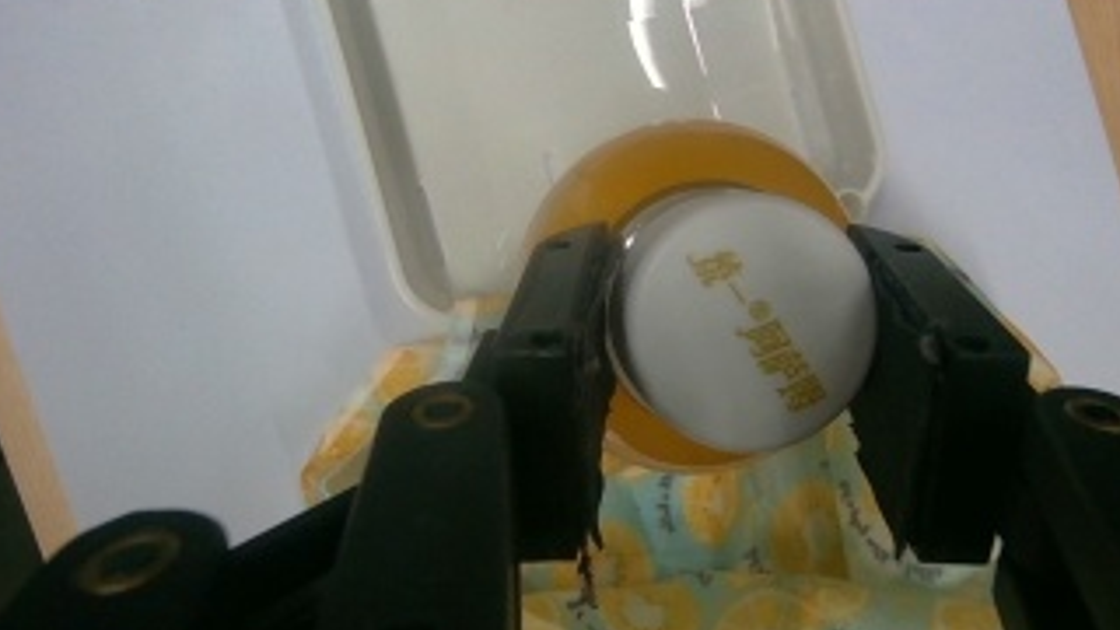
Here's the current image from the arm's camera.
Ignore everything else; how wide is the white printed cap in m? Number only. 0.032
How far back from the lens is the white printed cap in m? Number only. 0.093
